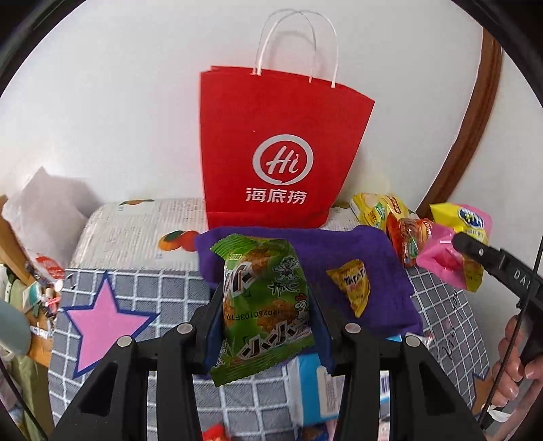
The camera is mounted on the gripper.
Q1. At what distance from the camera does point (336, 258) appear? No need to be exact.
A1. 37 centimetres

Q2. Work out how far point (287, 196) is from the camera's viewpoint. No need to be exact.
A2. 33 centimetres

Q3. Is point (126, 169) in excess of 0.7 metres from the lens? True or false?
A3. false

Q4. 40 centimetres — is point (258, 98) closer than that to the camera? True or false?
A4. true

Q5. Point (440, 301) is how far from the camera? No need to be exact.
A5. 33 centimetres

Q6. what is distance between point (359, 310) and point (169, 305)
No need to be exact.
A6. 29 centimetres

